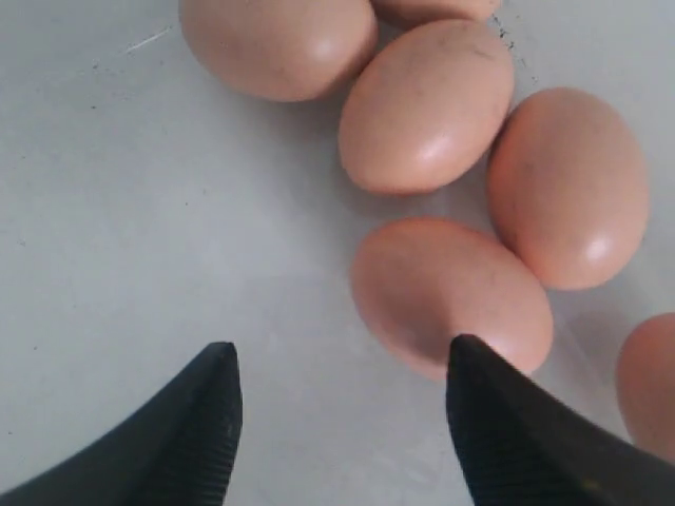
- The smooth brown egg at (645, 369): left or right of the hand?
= right
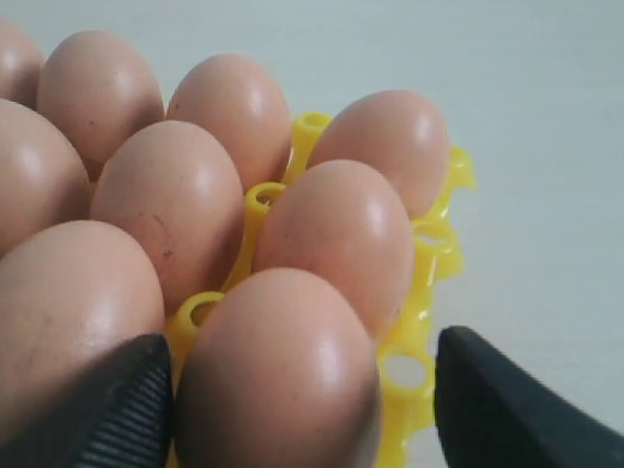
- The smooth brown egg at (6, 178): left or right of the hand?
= left
